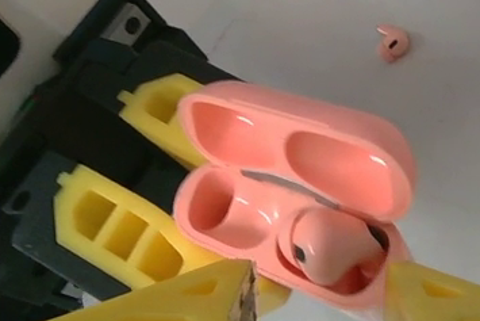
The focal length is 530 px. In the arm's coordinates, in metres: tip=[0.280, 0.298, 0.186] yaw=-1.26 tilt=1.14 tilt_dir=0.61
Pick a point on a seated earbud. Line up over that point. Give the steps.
Seated earbud: at (336, 247)
Where the gripper would land: (369, 305)
Offset right in the image ≈ -0.002 m
Offset up in the image ≈ 0.010 m
Image right, in the arm's axes = (cos(yaw), sin(yaw)) = (cos(-1.26), sin(-1.26)) = (0.306, -0.952)
Image up, in the arm's axes = (-sin(yaw), cos(yaw)) = (0.952, 0.306)
Move = offset right × image right + offset up × image up = -0.002 × (0.306, -0.952) + 0.010 × (0.952, 0.306) = (0.009, 0.005) m
Goal = tip + move = (0.280, 0.298) + (0.009, 0.005) = (0.289, 0.303) m
Distance to move = √(0.009² + 0.005²) = 0.010 m
Lined up already (within 0.02 m)? 0.010 < 0.02, so yes
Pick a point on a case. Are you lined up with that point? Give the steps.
Case: at (290, 178)
Where the gripper would land: (369, 305)
Offset right in the image ≈ -0.012 m
Offset up in the image ≈ 0.027 m
Image right, in the arm's axes = (cos(yaw), sin(yaw)) = (cos(-1.26), sin(-1.26)) = (0.306, -0.952)
Image up, in the arm's axes = (-sin(yaw), cos(yaw)) = (0.952, 0.306)
Move = offset right × image right + offset up × image up = -0.012 × (0.306, -0.952) + 0.027 × (0.952, 0.306) = (0.022, 0.020) m
Goal = tip + move = (0.280, 0.298) + (0.022, 0.020) = (0.302, 0.318) m
Distance to move = √(0.022² + 0.020²) = 0.030 m
Lined up (within 0.02 m)? 0.030 ≥ 0.02, so no
